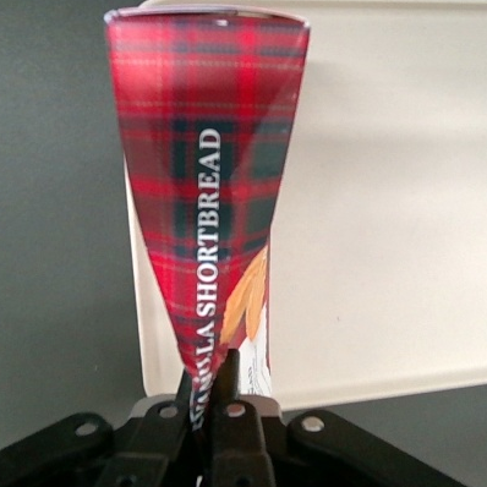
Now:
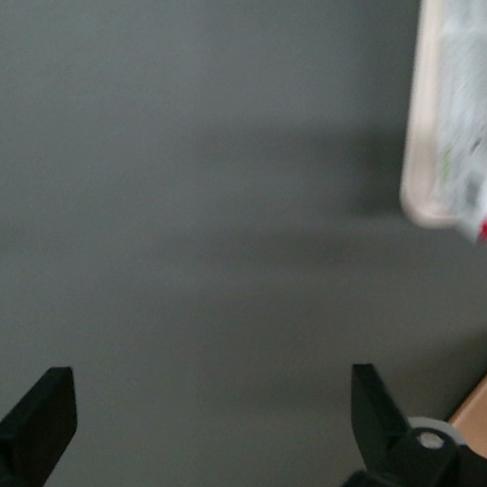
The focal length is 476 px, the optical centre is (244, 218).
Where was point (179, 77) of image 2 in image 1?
out of view
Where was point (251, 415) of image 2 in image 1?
out of view
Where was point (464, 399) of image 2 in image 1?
out of view
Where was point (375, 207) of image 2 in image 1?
[118, 398]
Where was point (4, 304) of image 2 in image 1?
out of view
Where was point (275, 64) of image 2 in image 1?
out of view
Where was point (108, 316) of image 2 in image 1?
out of view
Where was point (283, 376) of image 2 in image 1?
out of view
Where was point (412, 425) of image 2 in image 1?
on the gripper
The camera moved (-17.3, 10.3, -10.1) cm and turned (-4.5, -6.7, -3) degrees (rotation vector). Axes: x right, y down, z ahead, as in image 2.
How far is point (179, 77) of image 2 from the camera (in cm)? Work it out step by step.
Same point in image 1: out of view, so can't triangulate
Depth ≈ 39.0 cm
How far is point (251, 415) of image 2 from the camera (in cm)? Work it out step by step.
Same point in image 1: out of view, so can't triangulate
Depth ≈ 51.3 cm
